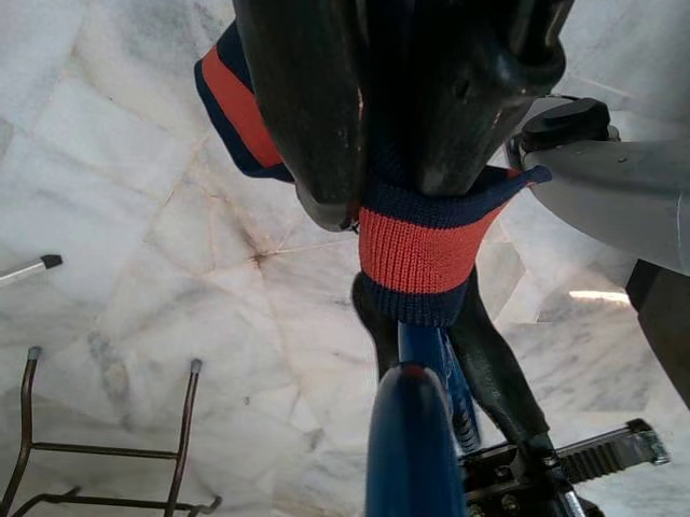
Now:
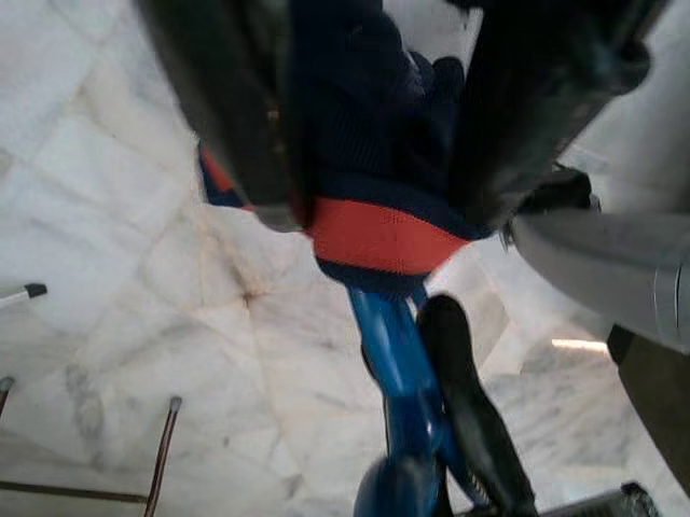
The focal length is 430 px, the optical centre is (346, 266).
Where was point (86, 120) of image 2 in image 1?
[82, 83]
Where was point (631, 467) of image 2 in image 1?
[649, 412]
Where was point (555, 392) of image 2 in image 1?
[573, 340]
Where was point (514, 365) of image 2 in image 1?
[531, 315]
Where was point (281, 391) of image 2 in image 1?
[298, 350]
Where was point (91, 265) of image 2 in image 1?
[101, 233]
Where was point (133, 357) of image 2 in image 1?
[151, 322]
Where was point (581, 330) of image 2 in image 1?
[599, 276]
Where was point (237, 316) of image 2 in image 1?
[250, 277]
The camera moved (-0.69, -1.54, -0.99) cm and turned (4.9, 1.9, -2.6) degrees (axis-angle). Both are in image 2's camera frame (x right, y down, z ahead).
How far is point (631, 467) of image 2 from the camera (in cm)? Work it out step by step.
In image 1: (649, 412)
Lens distortion: small
With the camera's turn undone = (649, 412) rotated by (-4.9, -1.9, 2.6) degrees = (630, 464)
Disparity in y = 464 − 467 = -3 px, too small to triangulate
Depth ≈ 118.4 cm
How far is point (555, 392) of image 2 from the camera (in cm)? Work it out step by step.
In image 1: (573, 340)
Lens distortion: small
With the camera's turn undone = (573, 340) rotated by (-4.9, -1.9, 2.6) degrees = (555, 387)
Disparity in y = 387 − 392 = -5 px, too small to triangulate
Depth ≈ 106.3 cm
